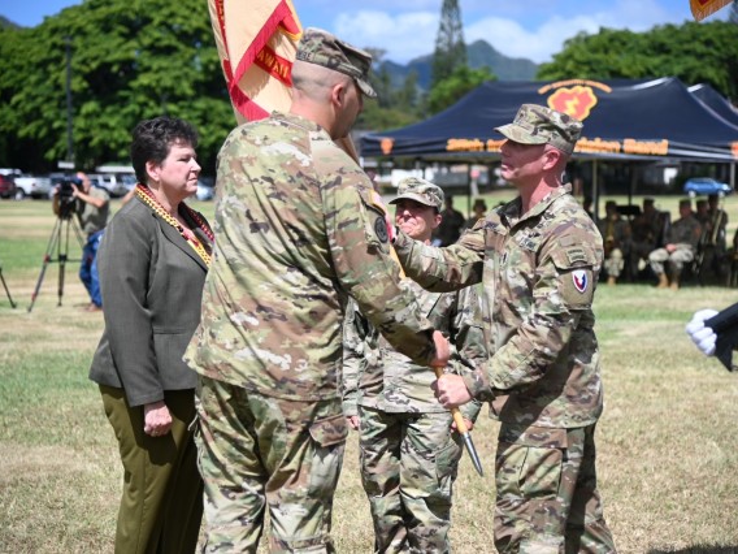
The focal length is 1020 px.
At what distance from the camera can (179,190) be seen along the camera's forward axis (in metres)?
4.46

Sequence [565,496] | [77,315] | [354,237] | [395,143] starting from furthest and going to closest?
1. [395,143]
2. [77,315]
3. [565,496]
4. [354,237]

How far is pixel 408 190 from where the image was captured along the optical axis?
5162mm

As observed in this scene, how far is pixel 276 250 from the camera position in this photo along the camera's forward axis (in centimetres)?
340

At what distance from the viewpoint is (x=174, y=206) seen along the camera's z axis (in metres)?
4.53

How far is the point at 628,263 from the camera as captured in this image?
20002 millimetres

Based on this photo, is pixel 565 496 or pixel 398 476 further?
pixel 398 476

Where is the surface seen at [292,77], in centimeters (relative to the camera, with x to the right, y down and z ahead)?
(-26, -69, 349)

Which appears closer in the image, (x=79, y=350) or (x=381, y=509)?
(x=381, y=509)

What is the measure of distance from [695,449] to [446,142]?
38.0 ft

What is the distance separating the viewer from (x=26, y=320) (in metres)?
14.1

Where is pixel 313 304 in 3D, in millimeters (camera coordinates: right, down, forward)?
(-186, 94, 3419)

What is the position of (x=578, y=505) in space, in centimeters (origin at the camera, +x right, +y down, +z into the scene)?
(90, 98, 433)

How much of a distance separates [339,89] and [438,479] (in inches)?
87.1

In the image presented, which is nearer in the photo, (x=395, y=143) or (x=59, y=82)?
(x=395, y=143)

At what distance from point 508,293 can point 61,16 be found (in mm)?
69150

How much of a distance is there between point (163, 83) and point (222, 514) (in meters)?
61.1

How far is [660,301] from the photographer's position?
16.7 m

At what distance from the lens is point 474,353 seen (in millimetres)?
5203

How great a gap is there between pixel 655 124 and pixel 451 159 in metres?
6.13

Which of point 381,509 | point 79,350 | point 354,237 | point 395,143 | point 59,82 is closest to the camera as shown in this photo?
point 354,237

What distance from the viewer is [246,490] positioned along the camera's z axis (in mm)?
3572

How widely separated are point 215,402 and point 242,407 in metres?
0.10
